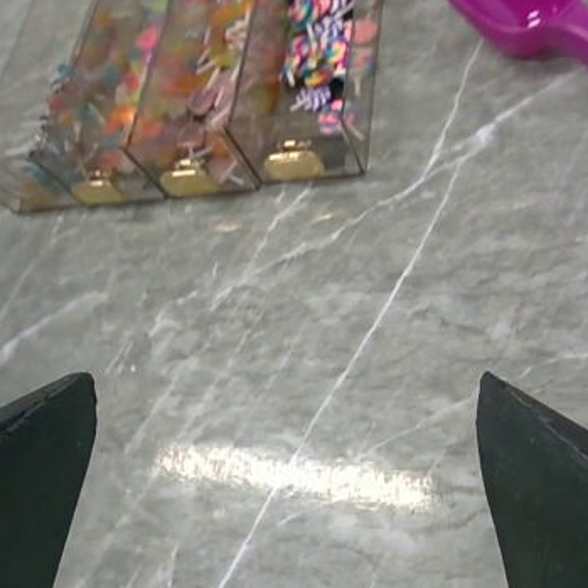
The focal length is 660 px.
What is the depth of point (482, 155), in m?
0.429
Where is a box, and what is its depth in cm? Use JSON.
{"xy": [320, 135], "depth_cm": 44.6}
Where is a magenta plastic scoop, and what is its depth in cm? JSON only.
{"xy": [519, 0], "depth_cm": 43.8}
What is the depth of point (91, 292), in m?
0.501
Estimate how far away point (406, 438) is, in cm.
36.9
